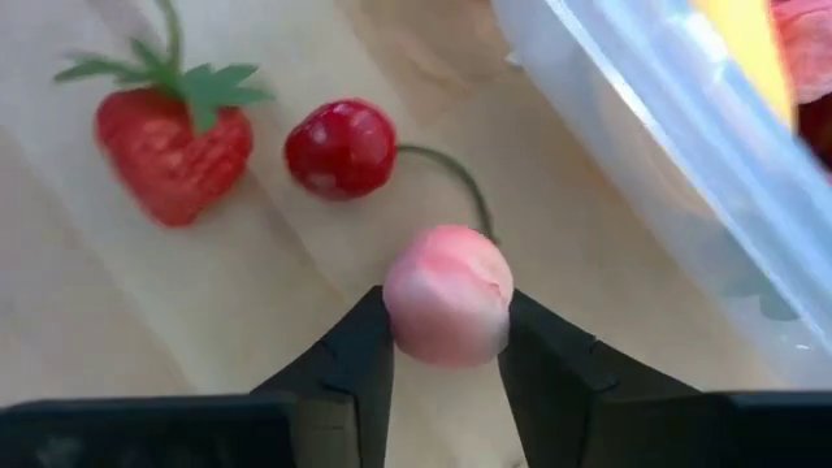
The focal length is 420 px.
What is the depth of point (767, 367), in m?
0.12
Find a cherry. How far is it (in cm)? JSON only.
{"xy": [341, 147], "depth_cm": 9.8}
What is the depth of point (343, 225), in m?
0.11
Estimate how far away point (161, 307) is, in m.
0.11
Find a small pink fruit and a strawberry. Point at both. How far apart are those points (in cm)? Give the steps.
Small pink fruit: at (447, 293), depth: about 8.6 cm
Strawberry: at (176, 148), depth: about 9.4 cm
Difference across the image: about 6.8 cm
Depth difference = 9.4 - 8.6 = 0.8 cm
Distance = sqrt(difference across the image^2 + depth difference^2) = sqrt(6.8^2 + 0.8^2) = 6.8 cm
